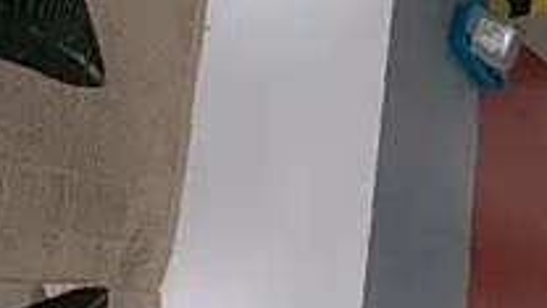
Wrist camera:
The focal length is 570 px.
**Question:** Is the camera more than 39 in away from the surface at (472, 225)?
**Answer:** Yes.

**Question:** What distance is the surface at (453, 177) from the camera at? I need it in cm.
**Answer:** 197 cm.

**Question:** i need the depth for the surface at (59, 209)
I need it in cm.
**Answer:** 29 cm.

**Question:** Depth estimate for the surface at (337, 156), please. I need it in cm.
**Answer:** 42 cm.

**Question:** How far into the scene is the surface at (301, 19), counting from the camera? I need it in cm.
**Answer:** 41 cm.

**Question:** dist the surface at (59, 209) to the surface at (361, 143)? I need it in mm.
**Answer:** 234 mm.

